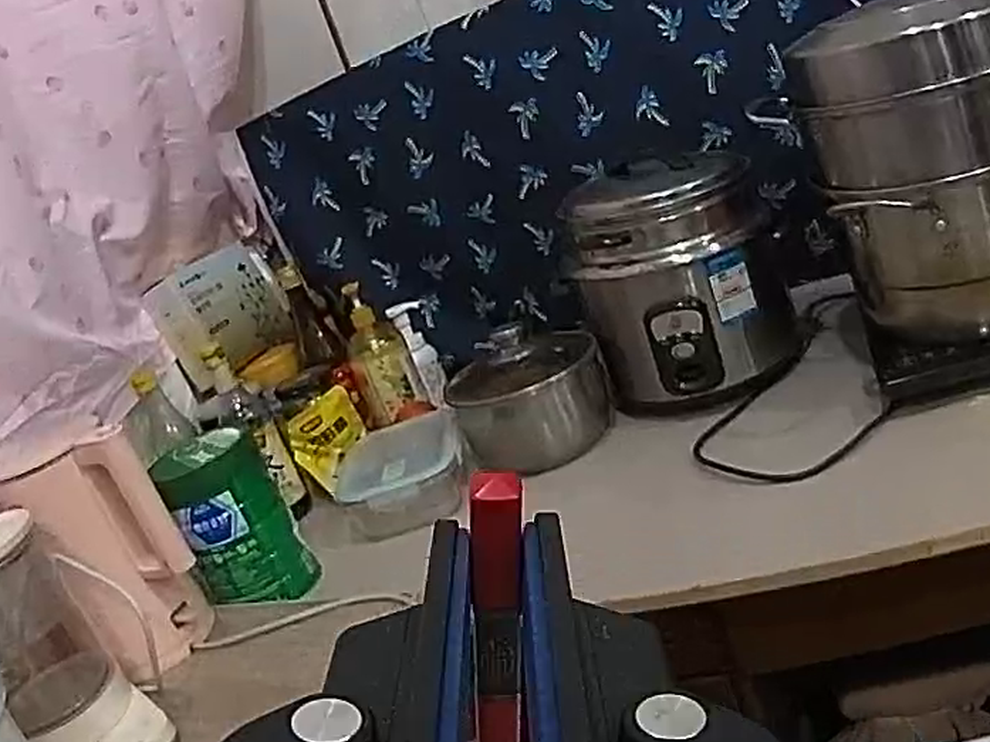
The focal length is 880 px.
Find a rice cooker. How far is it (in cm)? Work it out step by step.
Position in the image: (686, 303)
Edges: (582, 305), (773, 255)
Size in pixels = sqrt((773 - 582)**2 + (305 - 255)**2) = 197 px
True size ~ 22.2 cm
Distance = focal length * true size / size in pixels = 880 * 22.2 / 197 = 99.2 cm
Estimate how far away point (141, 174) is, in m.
1.12
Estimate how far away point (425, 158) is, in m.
1.26
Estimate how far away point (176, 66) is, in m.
1.14
